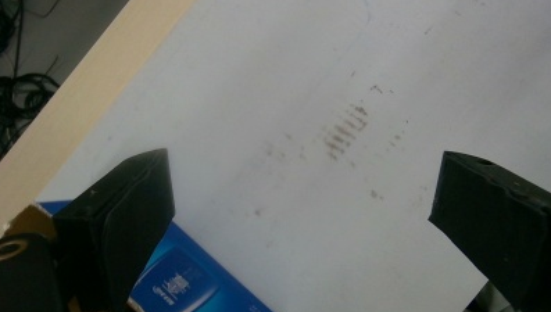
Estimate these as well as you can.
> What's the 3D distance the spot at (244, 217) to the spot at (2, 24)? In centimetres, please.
approx. 147.1 centimetres
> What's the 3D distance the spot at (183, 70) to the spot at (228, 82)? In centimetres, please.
approx. 6.3 centimetres
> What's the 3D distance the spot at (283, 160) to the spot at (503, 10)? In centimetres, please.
approx. 32.2 centimetres
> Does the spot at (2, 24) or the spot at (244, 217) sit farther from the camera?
the spot at (2, 24)
